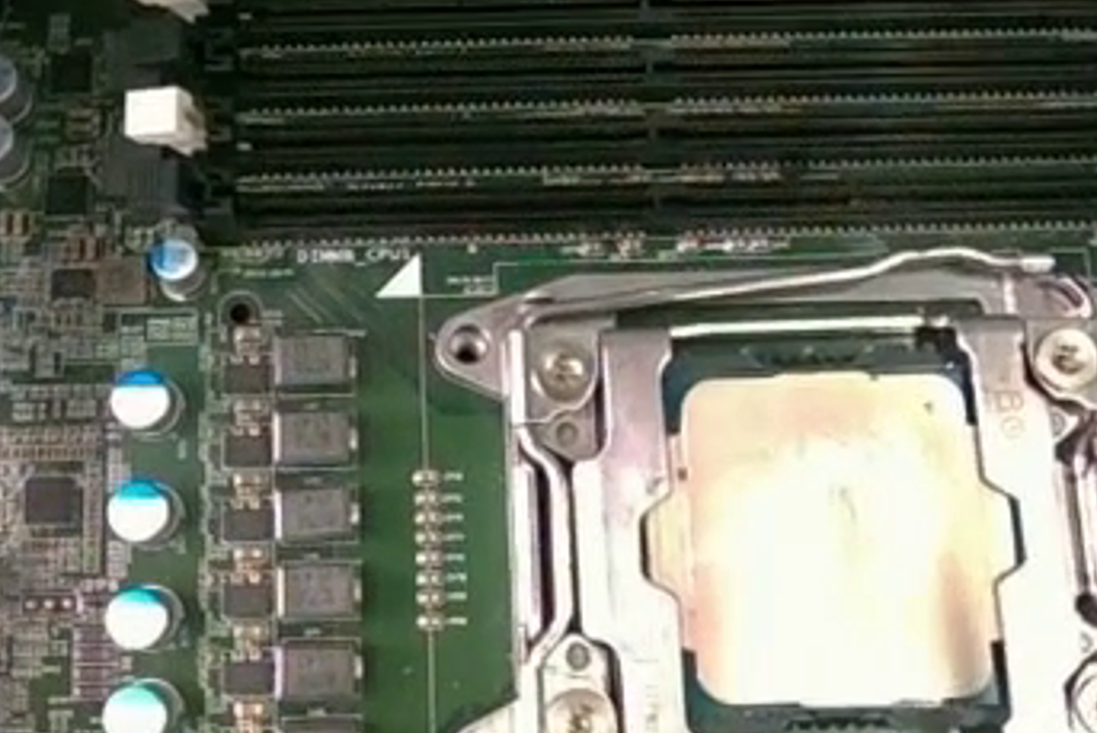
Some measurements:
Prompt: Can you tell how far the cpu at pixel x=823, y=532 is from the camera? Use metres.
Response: approximately 0.166 m

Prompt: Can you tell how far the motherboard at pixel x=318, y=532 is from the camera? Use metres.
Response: approximately 0.168 m

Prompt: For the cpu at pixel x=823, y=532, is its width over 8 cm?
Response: no

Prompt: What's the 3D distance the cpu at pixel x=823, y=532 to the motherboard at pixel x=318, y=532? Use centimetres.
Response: approximately 6.6 cm

